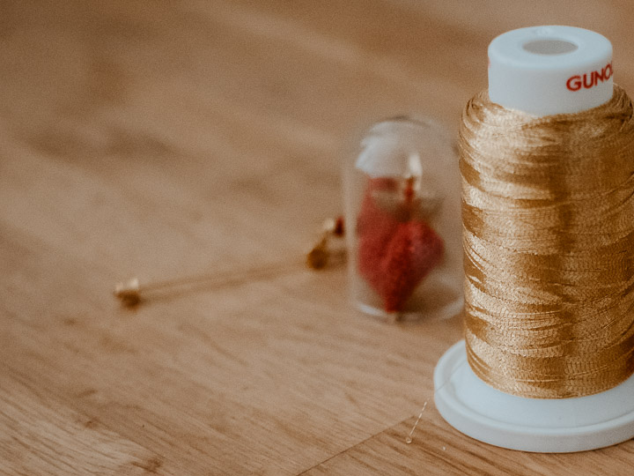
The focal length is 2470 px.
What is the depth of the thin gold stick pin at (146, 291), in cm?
54.5
